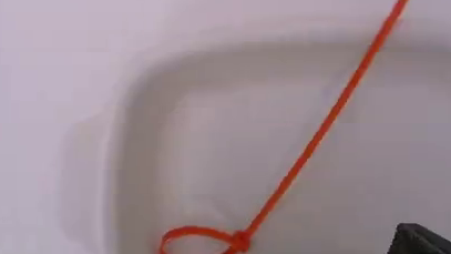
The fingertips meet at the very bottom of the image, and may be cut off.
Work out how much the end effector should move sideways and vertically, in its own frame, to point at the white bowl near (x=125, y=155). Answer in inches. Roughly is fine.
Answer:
left: 1 in / down: 2 in
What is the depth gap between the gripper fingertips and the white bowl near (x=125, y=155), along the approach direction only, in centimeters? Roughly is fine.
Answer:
roughly 11 cm
